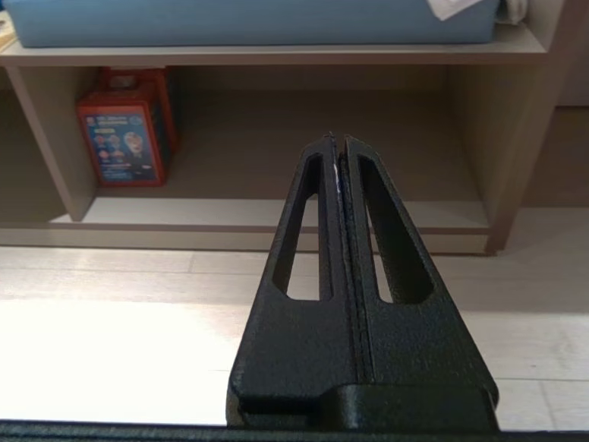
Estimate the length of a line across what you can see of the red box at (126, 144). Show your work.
Real span ≈ 19.8 cm
Endpoints: (115, 89), (135, 185)
Span in pixels = √((135 − 115)² + (185 − 89)²) = 98 px
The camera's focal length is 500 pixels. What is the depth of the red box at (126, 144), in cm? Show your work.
Depth = focal length × real span / span in pixels = 500 × 19.8 / 98 = 101.0 cm
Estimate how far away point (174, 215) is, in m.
0.96
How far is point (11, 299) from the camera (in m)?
0.91
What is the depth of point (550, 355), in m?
0.80
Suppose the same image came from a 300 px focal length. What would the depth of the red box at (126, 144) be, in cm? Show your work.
Depth = focal length × real span / span in pixels = 300 × 19.8 / 98 = 60.6 cm
